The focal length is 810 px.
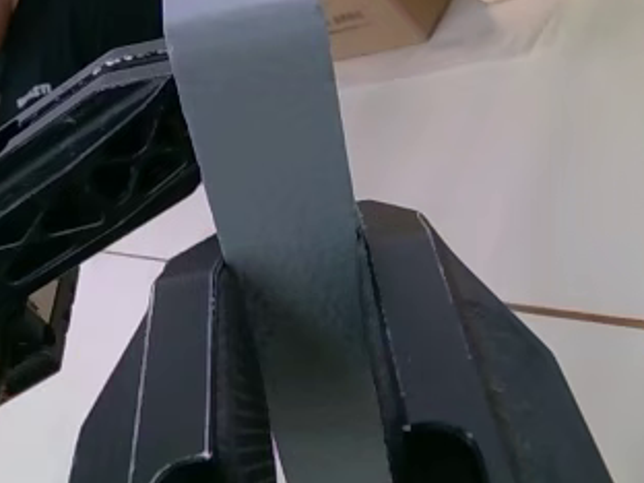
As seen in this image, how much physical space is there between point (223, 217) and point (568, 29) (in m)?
0.375

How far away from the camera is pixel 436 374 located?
0.069 meters

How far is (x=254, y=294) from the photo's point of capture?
0.091 metres

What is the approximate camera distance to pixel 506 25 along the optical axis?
0.452m

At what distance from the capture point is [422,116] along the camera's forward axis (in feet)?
1.439

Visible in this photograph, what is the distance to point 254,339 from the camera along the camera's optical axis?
9.3cm

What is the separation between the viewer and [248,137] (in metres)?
0.083

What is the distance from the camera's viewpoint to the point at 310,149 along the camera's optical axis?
0.083m

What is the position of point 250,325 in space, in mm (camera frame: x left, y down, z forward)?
(8, 9, 92)

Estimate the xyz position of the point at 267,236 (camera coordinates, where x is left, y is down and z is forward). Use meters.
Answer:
(0.006, -0.001, 0.088)

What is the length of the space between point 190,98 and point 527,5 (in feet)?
1.356

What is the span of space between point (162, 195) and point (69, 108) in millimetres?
23

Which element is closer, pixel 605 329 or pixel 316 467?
pixel 316 467

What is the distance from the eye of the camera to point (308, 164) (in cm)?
8.4

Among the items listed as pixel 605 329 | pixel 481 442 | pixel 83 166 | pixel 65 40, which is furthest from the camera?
pixel 65 40

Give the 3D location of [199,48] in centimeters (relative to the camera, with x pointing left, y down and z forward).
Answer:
(1.2, -1.9, 8.0)

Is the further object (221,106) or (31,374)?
(31,374)

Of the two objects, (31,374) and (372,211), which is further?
(31,374)

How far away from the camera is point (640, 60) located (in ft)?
1.227

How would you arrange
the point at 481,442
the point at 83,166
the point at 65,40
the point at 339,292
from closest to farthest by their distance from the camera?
the point at 481,442
the point at 339,292
the point at 83,166
the point at 65,40

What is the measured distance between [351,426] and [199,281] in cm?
2.7
